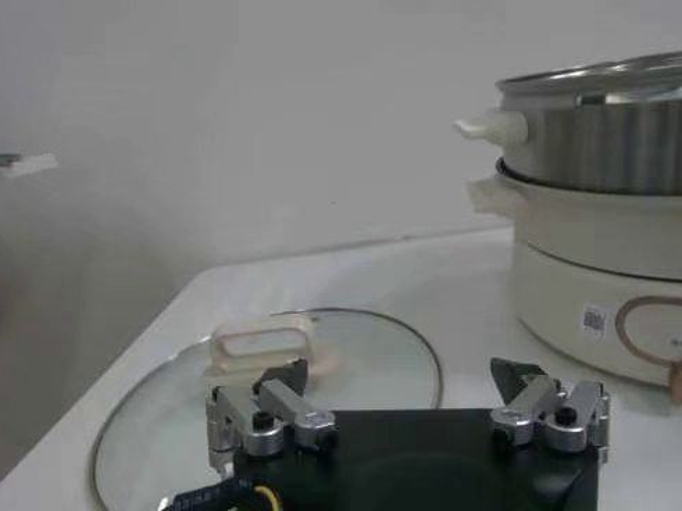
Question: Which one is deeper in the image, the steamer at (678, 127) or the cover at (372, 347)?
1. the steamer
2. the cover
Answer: 2

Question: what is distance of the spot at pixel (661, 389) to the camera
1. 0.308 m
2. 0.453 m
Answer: 1

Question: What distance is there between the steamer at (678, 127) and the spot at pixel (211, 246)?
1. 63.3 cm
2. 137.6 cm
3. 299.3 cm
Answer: 1

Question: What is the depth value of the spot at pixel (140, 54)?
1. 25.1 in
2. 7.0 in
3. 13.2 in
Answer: 1

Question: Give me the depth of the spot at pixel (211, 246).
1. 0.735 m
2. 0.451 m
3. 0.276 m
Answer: 1

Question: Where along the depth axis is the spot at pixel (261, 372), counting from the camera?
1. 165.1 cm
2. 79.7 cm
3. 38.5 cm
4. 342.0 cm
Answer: 3

